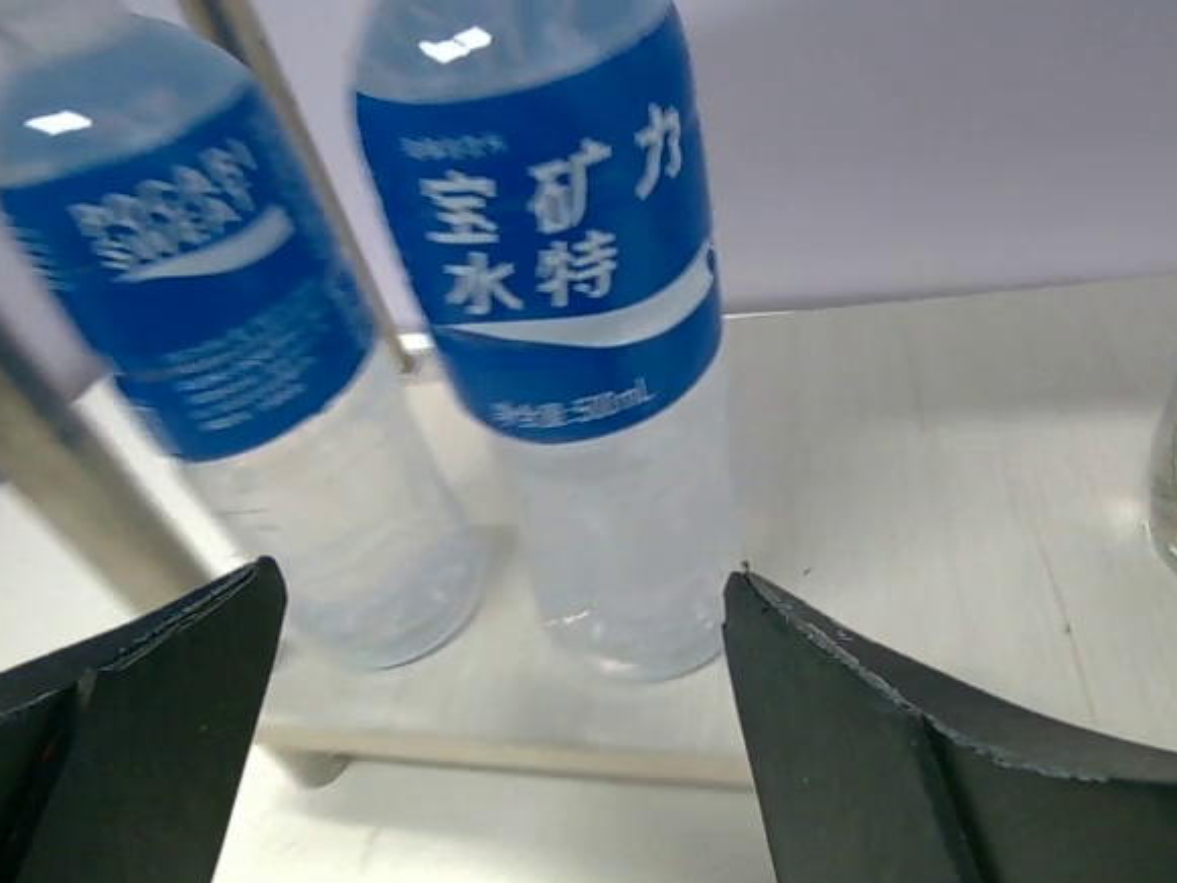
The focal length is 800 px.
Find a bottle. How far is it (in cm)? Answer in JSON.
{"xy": [531, 126], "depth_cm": 12.0}
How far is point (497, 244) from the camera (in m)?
0.13
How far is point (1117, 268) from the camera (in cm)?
36.6
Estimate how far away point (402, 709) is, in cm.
24.0
